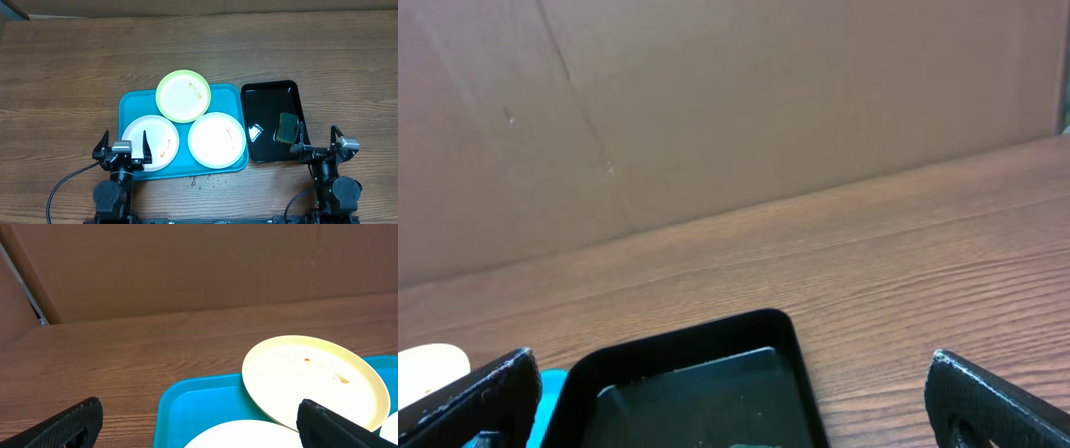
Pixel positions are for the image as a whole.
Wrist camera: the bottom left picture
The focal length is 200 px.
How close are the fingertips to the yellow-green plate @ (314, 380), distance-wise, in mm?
roughly 281 mm
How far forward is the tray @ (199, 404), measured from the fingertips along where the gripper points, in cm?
Approx. 15.7 cm.
